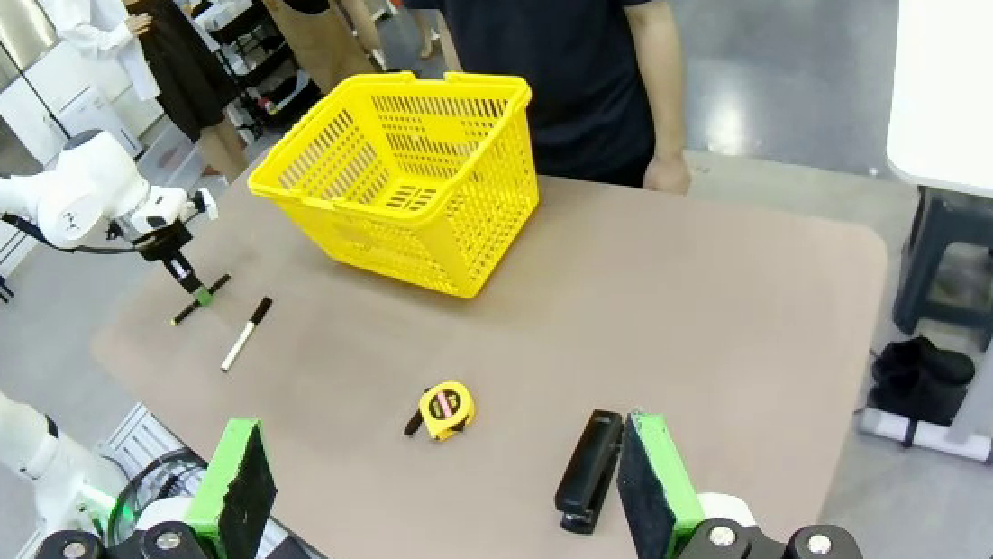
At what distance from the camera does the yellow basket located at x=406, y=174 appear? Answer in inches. 41.7 inches
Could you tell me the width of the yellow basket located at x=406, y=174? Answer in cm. 39.0 centimetres
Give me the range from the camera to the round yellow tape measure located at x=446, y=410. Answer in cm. 70.4 centimetres
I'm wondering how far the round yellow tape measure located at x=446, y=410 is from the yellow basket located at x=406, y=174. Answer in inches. 18.2 inches
